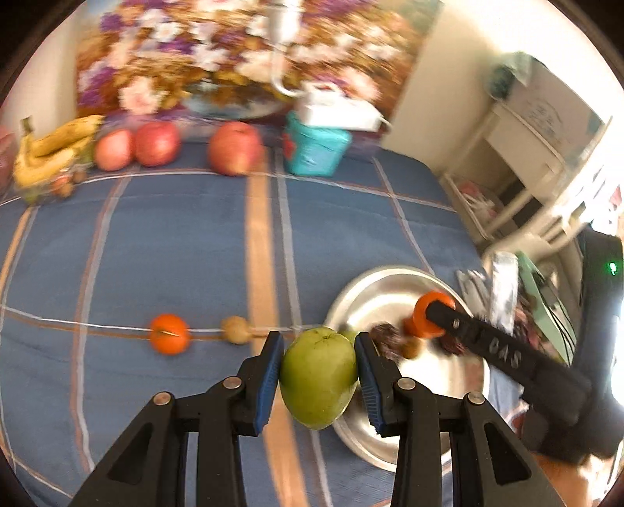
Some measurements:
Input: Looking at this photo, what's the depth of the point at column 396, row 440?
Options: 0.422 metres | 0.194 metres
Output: 0.194 metres
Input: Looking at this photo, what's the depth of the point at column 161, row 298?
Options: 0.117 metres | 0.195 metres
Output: 0.195 metres
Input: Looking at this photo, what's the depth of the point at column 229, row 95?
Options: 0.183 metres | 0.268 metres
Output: 0.268 metres
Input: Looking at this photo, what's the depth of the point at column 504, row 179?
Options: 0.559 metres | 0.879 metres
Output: 0.559 metres
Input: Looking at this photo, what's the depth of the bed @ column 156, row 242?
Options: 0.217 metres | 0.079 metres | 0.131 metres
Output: 0.217 metres
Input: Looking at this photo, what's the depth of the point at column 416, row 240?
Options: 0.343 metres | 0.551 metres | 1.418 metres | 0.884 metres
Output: 0.343 metres
